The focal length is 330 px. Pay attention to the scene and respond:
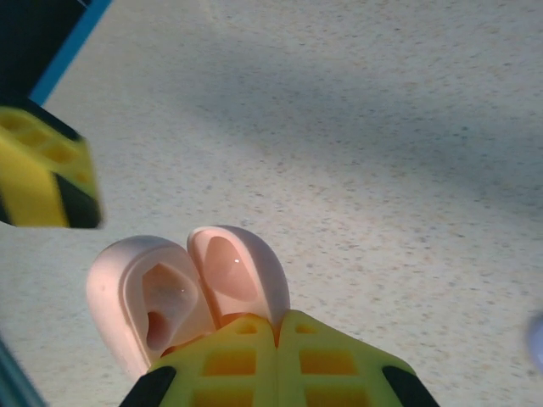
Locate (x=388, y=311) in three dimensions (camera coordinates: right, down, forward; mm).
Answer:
(93, 84, 266)

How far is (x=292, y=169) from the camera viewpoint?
13.34 inches

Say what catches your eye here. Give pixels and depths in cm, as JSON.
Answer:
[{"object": "case", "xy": [187, 288], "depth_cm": 8.4}]

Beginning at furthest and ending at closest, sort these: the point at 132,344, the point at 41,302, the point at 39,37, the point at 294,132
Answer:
the point at 39,37 → the point at 41,302 → the point at 294,132 → the point at 132,344

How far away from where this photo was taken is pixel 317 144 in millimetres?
336

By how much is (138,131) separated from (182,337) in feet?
1.36

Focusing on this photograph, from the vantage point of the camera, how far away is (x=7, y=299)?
0.44 meters

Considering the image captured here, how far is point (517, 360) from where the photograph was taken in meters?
0.23

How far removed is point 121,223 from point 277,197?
204 millimetres

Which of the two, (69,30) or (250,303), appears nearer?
(250,303)

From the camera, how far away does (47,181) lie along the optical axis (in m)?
0.13

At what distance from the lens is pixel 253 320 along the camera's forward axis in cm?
8.4

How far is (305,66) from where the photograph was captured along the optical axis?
1.223ft

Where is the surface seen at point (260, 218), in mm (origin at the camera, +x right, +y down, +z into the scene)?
(-12, 11, 335)

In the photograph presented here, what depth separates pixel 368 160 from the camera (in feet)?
1.02

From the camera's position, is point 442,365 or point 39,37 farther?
point 39,37

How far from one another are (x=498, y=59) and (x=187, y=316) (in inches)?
13.64

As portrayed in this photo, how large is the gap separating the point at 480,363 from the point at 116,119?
0.50m
